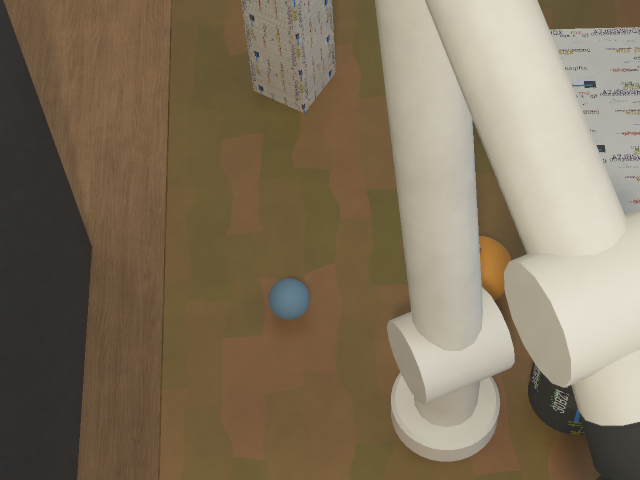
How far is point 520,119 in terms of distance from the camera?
73.0 cm

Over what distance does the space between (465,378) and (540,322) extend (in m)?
0.374

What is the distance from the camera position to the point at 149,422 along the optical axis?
2239 mm

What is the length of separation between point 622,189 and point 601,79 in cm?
15.7

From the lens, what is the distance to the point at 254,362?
1290mm

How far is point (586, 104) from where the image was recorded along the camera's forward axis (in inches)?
57.23

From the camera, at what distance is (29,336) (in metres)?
1.916

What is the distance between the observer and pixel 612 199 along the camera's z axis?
73.6 cm

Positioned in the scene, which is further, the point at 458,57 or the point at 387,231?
the point at 387,231

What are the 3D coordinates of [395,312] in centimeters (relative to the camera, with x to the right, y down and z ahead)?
(7.8, 7.5, 131.5)

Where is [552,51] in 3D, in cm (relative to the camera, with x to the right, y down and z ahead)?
(13.6, -11.0, 74.1)

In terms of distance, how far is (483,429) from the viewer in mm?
1200

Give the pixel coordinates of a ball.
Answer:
(289,299)

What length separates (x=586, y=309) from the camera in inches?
27.94

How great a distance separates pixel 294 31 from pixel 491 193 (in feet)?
0.914

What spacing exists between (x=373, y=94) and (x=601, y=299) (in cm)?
79.7

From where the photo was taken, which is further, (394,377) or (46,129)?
(46,129)
